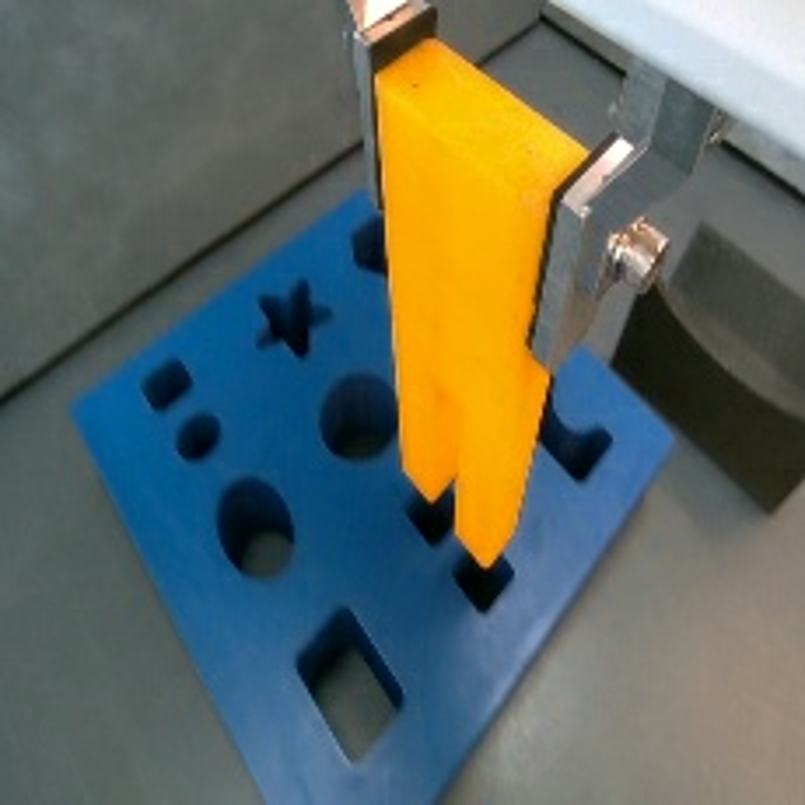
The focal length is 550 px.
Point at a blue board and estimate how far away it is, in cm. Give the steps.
Location: (253, 439)
Endpoints: (126, 366), (533, 651)
Size in pixels = √((533 - 126)² + (651 - 366)²) = 497 px
Actual size ≈ 23.4 cm
Depth = focal length · actual size / size in pixels = 550 · 23.4 / 497 = 25.9 cm
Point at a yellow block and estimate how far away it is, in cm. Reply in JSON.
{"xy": [470, 176], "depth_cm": 12.3}
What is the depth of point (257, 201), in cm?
41.1
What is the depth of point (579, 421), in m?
0.290
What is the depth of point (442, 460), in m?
0.226
